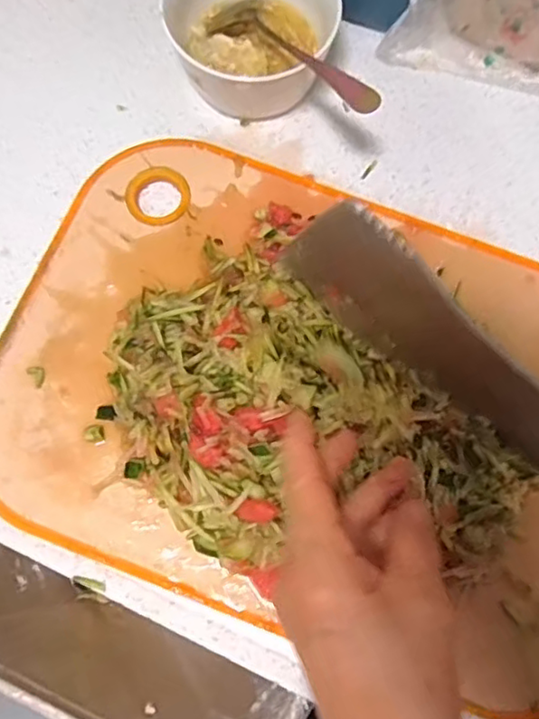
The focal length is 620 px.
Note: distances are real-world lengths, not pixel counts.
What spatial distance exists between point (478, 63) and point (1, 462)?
1.394 feet

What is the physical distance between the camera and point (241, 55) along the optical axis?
1.357 ft

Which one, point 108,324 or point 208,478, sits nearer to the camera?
point 208,478

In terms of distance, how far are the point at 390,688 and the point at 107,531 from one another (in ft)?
0.655

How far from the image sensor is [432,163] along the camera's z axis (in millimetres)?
433

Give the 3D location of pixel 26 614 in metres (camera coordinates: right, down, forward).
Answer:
(-0.180, 0.190, 0.467)

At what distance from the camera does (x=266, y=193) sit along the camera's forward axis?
41.5cm

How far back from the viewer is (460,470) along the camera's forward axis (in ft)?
1.183

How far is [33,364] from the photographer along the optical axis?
0.388m

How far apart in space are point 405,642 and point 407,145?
33.5cm

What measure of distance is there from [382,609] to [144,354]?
0.694 feet

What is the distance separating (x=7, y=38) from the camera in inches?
18.11

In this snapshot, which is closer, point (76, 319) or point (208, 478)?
point (208, 478)

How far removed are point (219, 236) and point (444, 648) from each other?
279 millimetres

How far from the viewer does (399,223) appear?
16.06 inches

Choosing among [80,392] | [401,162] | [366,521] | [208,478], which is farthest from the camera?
[401,162]

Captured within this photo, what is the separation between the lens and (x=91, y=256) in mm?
404

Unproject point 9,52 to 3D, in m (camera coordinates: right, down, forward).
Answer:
(-0.189, -0.224, 0.456)

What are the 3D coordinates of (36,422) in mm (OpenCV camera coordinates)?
(-140, 38, 378)

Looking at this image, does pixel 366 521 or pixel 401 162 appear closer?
pixel 366 521

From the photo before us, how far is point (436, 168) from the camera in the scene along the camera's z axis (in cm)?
43.2

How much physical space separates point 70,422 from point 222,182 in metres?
0.185

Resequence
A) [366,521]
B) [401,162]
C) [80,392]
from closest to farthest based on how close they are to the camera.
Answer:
[366,521]
[80,392]
[401,162]
